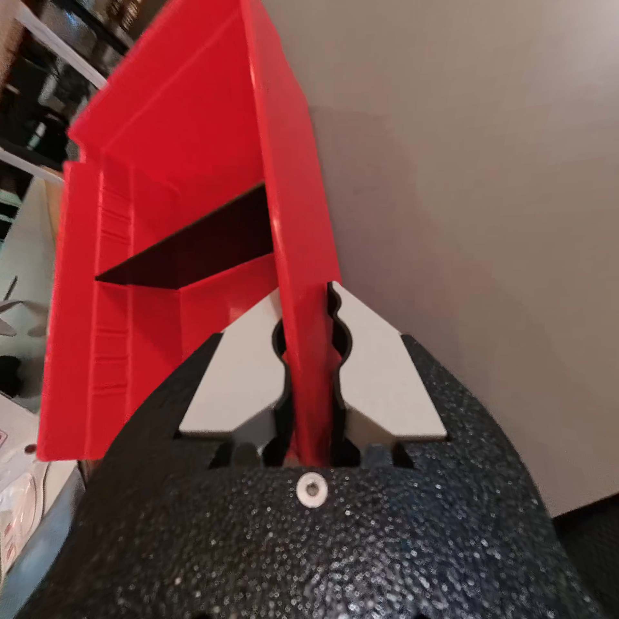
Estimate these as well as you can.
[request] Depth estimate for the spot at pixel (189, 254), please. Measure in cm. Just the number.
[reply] 20.0
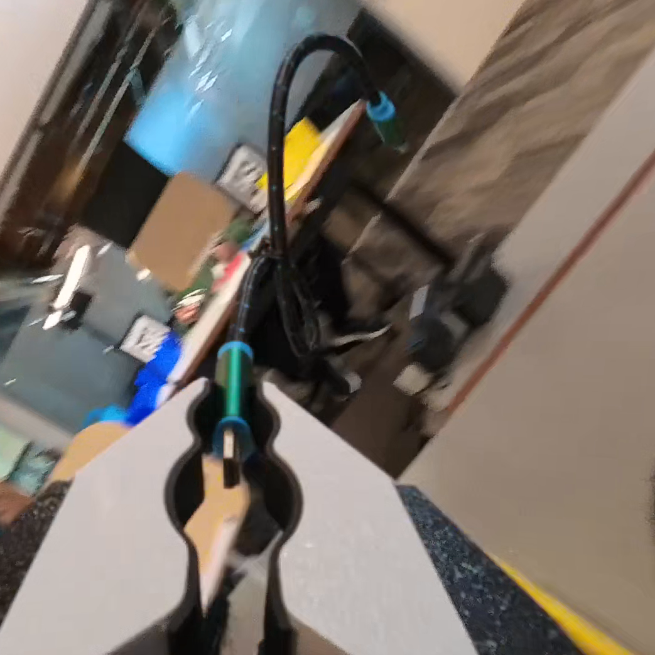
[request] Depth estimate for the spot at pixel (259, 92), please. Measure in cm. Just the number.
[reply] 399.9
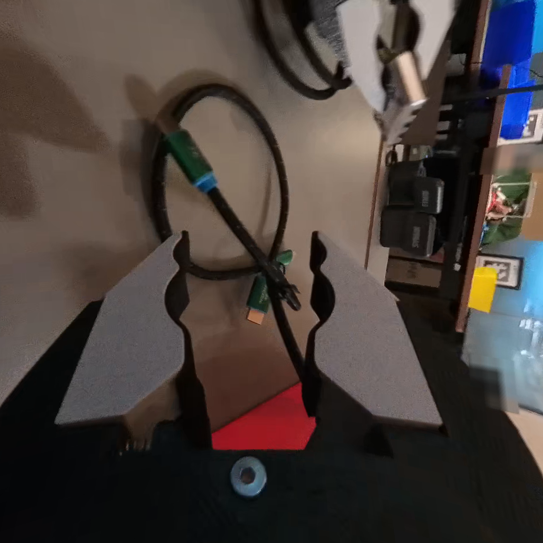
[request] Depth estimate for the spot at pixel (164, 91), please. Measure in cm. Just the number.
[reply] 16.1
